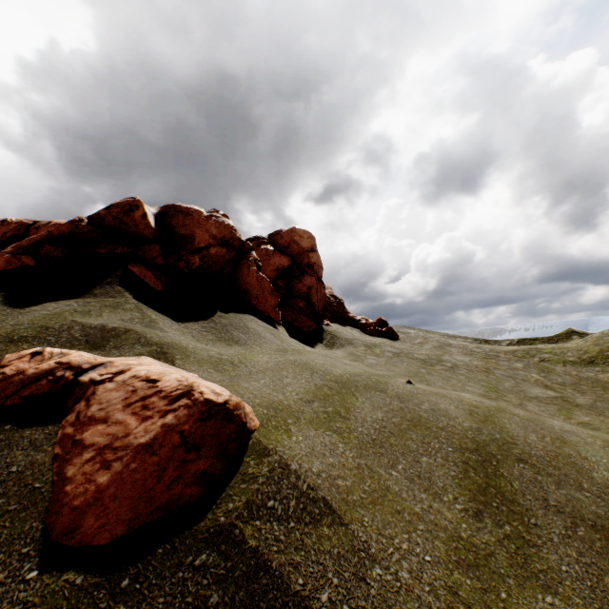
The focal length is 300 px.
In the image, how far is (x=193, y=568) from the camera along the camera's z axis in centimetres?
307

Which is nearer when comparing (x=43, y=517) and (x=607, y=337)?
(x=43, y=517)

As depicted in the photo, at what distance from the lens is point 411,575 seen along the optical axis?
3568 mm

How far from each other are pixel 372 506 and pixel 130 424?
3.60 metres

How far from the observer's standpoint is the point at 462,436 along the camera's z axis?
281 inches

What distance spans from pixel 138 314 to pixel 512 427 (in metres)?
11.0

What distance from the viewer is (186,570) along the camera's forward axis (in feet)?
10.0

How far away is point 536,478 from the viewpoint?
6.38 metres

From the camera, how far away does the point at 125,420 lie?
433 cm

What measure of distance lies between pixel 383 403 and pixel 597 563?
424 centimetres

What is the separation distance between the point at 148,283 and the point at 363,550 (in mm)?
10506

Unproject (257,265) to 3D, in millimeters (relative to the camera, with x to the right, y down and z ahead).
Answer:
(-2502, -2097, 16172)

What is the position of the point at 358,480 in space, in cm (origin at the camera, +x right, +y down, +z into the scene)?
(85, 276, 479)

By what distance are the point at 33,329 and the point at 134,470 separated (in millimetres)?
5631

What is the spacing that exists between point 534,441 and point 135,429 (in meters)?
9.12

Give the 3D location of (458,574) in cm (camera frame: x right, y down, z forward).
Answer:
(198, 348, 393)

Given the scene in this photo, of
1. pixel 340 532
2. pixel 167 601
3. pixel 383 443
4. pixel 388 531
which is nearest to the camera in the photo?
pixel 167 601

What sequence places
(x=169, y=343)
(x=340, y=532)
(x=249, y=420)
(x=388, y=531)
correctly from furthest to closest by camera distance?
(x=169, y=343)
(x=249, y=420)
(x=388, y=531)
(x=340, y=532)

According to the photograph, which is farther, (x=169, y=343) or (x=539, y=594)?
(x=169, y=343)

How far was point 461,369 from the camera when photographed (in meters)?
18.5

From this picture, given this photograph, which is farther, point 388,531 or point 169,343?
point 169,343

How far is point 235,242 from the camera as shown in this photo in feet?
49.8

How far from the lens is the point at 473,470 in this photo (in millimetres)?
6074
